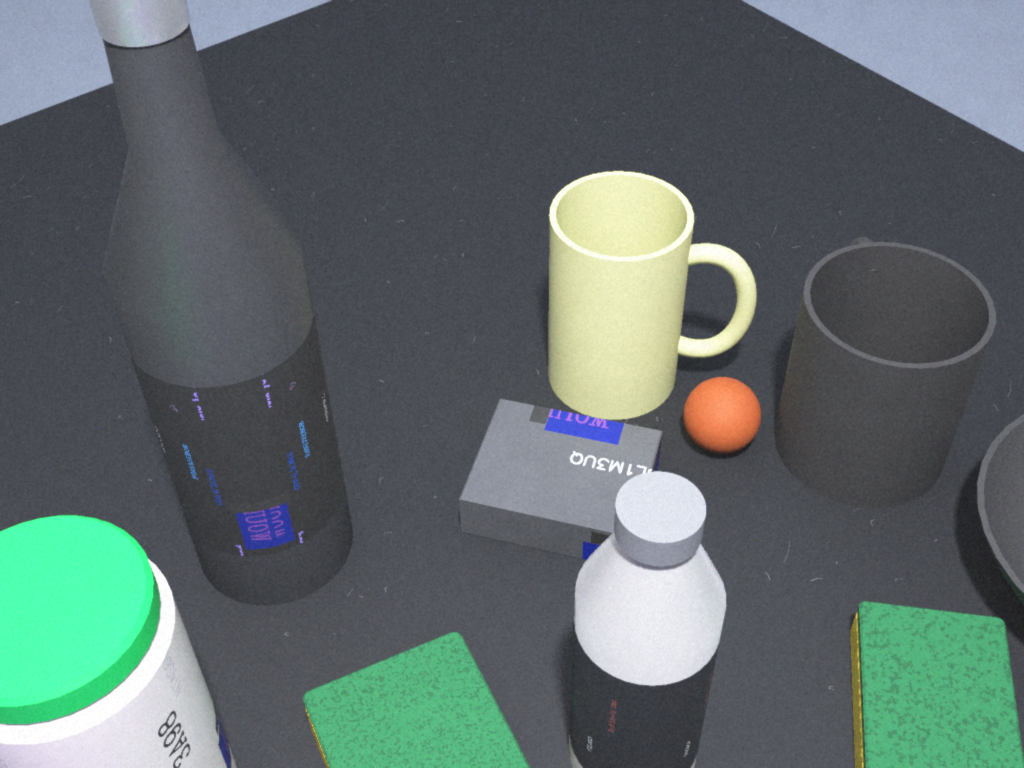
- Am I right that the mug seen at (x=627, y=297) is wider than 50 mm? (yes/no)
- yes
- What's the camera's distance to the mug seen at (x=627, y=297) (mm)?
- 597 mm
- How far should the jaws open to grab the ball (mm)?
- 39 mm
- So how far is the box seen at (x=553, y=477) from the mug seen at (x=627, y=297) (mm)?
- 95 mm
- What's the range from the camera to the ball (mm)?
- 615 mm
